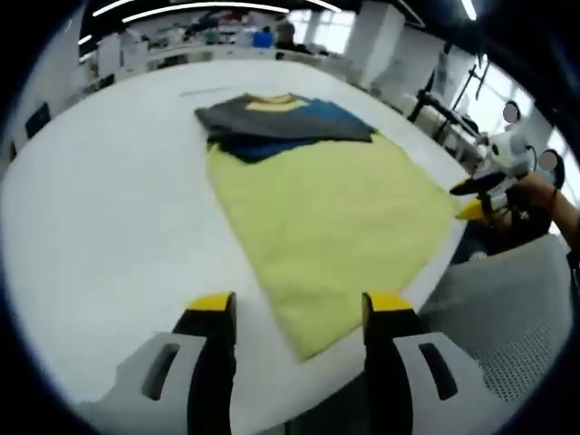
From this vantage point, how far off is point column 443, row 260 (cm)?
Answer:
From where the picture was taken, point column 443, row 260 is about 18.7 centimetres away.
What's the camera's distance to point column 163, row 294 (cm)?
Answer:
Point column 163, row 294 has a depth from the camera of 10.7 centimetres.
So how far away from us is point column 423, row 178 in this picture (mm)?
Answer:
Relative to the camera, point column 423, row 178 sits at a depth of 302 millimetres.
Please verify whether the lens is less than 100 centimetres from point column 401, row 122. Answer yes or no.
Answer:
yes
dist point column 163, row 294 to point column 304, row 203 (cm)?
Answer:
The direct distance between point column 163, row 294 and point column 304, row 203 works out to 15.4 centimetres.
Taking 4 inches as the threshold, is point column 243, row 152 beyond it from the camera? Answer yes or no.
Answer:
yes
